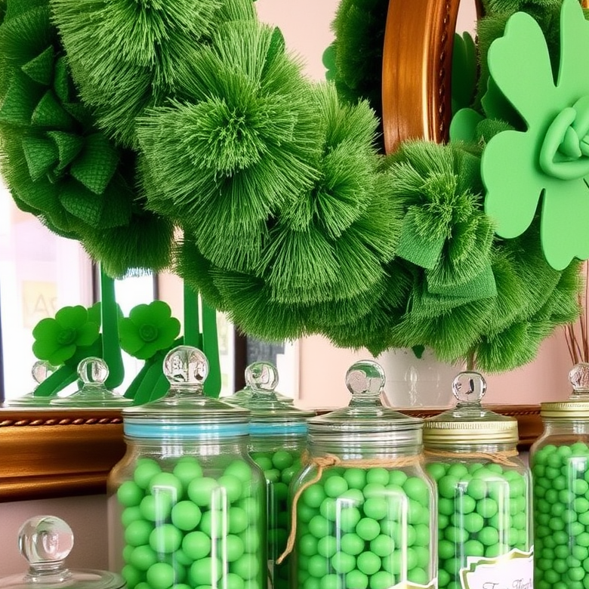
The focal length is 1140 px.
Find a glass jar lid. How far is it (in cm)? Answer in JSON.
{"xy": [186, 403], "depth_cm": 79.5}
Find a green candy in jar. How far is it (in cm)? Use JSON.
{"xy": [195, 580], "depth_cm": 75.5}
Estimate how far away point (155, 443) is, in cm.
78.8
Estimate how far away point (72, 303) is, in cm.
91.1
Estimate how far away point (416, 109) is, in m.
1.086
